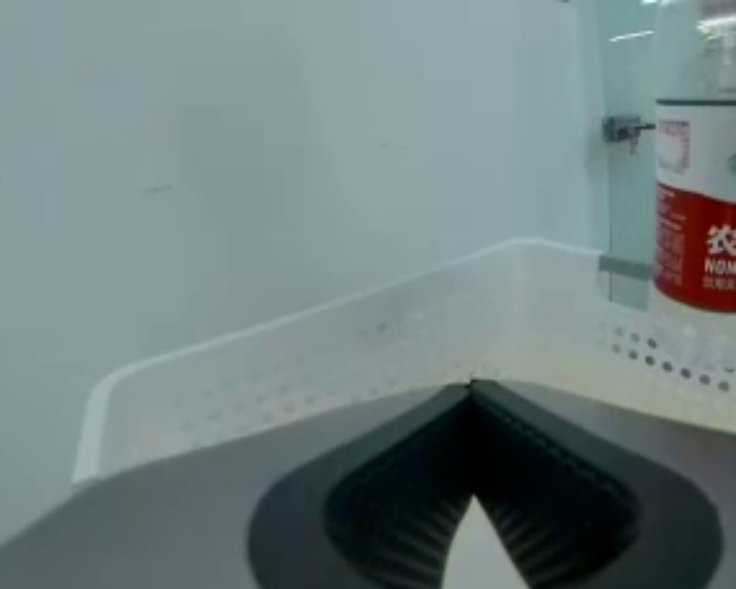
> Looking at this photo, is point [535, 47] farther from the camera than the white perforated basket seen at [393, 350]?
Yes
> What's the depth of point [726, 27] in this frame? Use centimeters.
7.8
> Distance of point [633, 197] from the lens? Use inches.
39.6
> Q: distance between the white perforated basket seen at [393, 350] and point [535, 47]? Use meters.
0.943
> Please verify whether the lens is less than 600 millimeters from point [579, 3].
No
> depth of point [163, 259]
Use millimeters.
693
